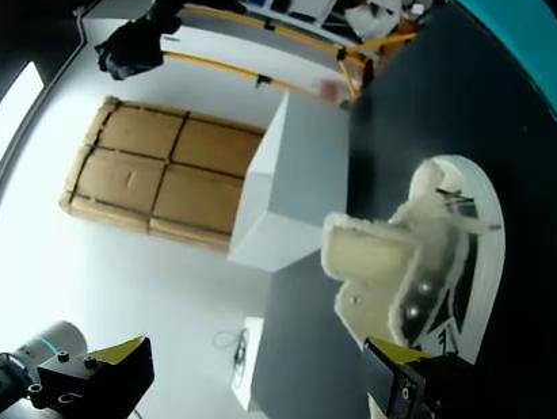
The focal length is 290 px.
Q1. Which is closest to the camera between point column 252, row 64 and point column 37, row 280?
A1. point column 37, row 280

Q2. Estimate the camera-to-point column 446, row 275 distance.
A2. about 0.18 m

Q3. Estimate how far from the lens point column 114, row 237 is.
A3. about 1.43 m

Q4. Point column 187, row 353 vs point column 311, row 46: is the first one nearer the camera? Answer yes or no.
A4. yes

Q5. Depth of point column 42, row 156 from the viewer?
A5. about 1.44 m

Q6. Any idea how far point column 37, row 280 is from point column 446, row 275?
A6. about 1.85 m

